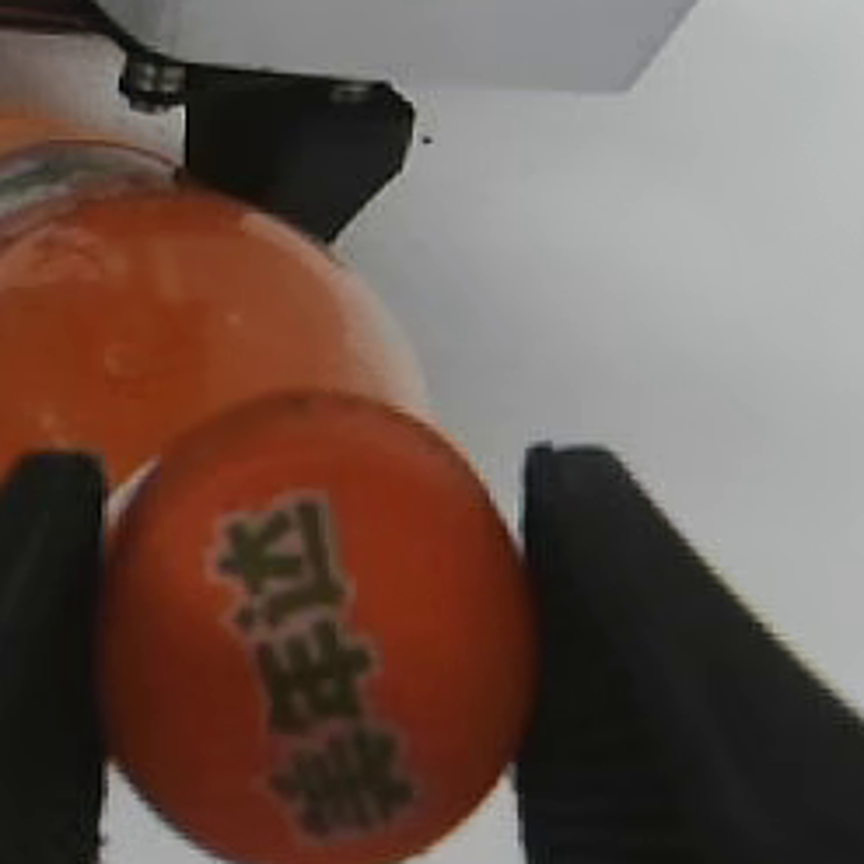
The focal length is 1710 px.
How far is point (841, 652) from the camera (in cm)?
41.0
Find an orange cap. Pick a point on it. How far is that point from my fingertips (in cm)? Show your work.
Where the fingertips would meet: at (320, 587), depth ≈ 12.1 cm
Orange cap: at (316, 592), depth ≈ 10.4 cm
Ahead = object depth - fingertip depth = 10.4 - 12.1 = -1.7 cm
Right of the fingertips ≈ 0.0 cm
Down from the fingertips ≈ -0.3 cm
Straight-line distance = sqrt(ahead^2 + right^2 + down^2) = sqrt((-1.7)^2 + 0.0^2 + (-0.3)^2) = 1.7 cm
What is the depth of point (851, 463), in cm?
40.6
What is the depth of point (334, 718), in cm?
10.4
